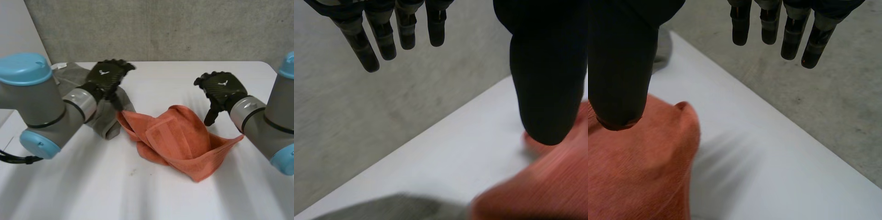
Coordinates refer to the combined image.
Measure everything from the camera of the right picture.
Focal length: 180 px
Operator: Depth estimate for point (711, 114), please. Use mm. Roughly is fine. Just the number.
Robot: 406
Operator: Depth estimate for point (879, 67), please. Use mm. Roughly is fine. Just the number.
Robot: 504
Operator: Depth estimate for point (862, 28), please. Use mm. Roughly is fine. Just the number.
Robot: 507
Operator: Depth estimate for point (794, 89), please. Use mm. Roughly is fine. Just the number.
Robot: 629
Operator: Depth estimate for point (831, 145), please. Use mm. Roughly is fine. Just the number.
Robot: 604
